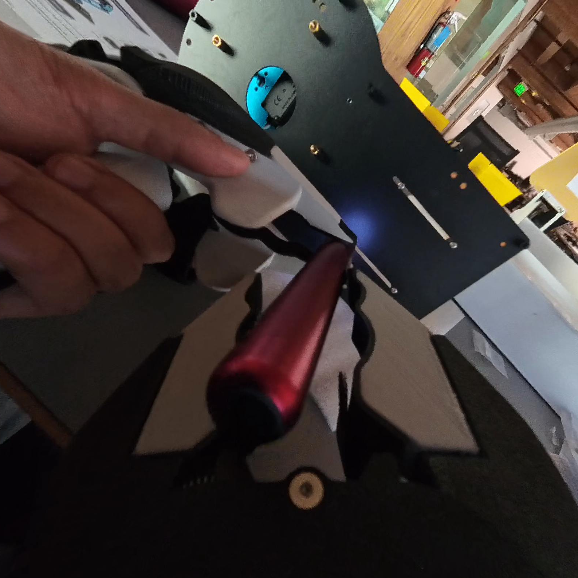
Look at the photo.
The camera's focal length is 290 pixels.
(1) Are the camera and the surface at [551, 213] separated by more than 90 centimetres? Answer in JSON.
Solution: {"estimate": true}
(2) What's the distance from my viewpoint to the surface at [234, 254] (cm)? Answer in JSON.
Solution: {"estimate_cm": 16.4}
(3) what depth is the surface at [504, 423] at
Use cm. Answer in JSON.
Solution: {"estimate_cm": 6.2}
